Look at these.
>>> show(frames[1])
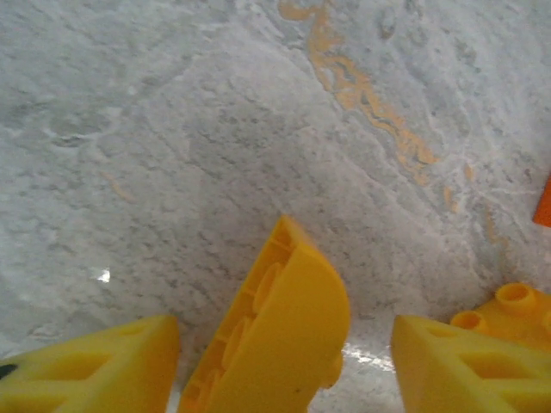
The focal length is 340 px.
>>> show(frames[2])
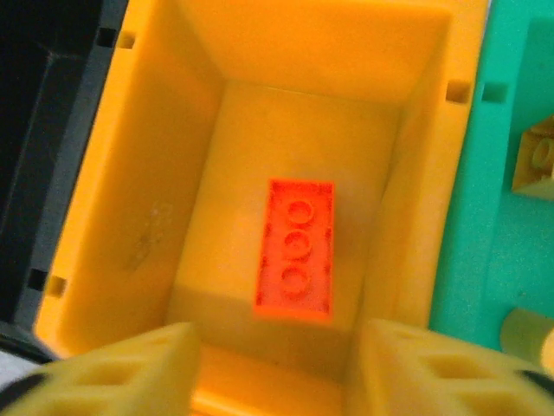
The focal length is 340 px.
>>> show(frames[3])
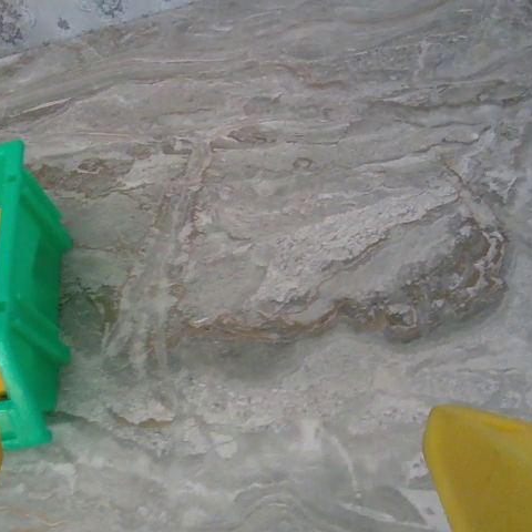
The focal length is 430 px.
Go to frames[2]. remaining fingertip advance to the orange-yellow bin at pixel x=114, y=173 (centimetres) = 4.3
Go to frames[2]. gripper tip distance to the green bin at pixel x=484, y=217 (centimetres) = 6.6
